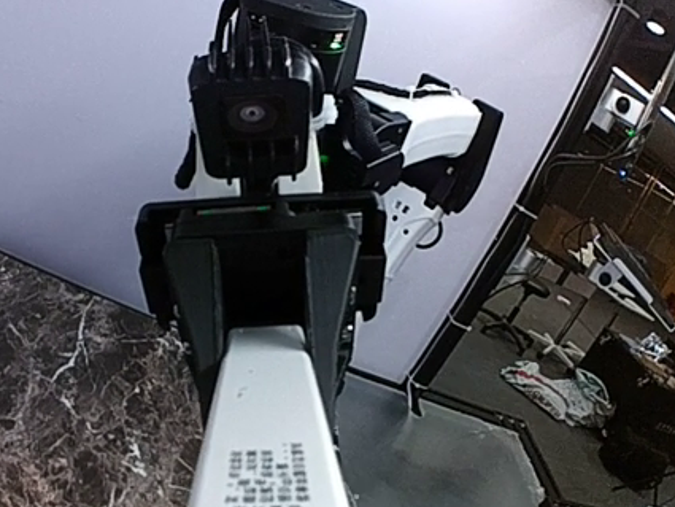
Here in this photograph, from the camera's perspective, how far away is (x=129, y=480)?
1.547ft

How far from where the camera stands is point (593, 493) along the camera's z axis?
2.590 m

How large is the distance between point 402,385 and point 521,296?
11.890 feet

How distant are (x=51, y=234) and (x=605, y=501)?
302.9cm

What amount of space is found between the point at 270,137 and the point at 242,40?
0.111 ft

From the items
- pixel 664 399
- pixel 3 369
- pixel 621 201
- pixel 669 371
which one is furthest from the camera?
pixel 621 201

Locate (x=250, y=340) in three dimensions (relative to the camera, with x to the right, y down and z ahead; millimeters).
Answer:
(-29, 29, 178)

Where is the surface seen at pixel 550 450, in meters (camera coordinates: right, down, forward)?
(1.230, 1.094, 2.806)

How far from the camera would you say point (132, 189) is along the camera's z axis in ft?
2.409

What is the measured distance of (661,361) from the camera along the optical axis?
11.198 ft

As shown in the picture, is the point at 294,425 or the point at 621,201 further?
the point at 621,201

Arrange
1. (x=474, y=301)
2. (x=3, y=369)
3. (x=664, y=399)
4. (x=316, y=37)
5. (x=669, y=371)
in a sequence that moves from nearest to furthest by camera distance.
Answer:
(x=316, y=37) < (x=3, y=369) < (x=474, y=301) < (x=664, y=399) < (x=669, y=371)

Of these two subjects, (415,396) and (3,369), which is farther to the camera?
(415,396)

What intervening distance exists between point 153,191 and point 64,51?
24.0cm

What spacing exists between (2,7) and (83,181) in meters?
0.290

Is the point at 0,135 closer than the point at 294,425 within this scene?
No

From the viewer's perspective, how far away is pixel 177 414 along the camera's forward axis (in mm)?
595

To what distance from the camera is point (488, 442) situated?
88.1 centimetres

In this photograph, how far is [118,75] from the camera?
26.43 inches

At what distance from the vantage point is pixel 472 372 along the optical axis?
3.180 metres

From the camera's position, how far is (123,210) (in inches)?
29.29

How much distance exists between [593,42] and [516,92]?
5.97 inches

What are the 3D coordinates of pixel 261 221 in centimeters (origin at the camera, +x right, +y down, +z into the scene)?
(-2.9, -1.2, 20.3)
